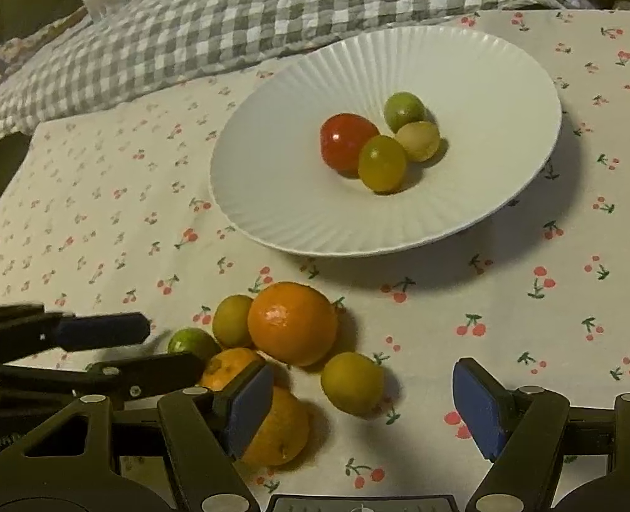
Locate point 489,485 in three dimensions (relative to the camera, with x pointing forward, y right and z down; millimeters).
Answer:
(60, 25, 34)

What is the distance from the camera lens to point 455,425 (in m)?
0.181

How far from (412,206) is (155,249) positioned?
0.607 feet

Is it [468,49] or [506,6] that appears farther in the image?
[506,6]

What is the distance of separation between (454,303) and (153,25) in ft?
1.598

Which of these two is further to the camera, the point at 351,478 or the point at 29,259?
the point at 29,259

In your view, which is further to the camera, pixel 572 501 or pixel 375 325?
pixel 375 325

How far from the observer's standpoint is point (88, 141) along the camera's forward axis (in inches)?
19.47

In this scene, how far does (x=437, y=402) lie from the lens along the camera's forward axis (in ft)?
0.622

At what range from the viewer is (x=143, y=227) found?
34.2 centimetres

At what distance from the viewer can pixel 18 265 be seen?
394 mm

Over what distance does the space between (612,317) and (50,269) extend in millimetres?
414

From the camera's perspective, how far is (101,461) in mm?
65

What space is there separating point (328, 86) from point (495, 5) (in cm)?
16.5

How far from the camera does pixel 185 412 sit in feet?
0.281

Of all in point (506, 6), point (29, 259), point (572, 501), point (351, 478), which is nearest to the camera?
point (572, 501)

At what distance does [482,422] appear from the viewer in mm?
99

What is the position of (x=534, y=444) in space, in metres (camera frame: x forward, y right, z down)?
(0.069, 0.037, 0.032)

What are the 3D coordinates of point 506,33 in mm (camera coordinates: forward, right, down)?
(315, 147, -176)

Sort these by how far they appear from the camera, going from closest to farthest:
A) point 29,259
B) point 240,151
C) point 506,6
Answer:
point 240,151 < point 506,6 < point 29,259

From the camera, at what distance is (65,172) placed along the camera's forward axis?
46.8 cm

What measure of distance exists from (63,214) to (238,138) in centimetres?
22.8

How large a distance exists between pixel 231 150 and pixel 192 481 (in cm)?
25.7
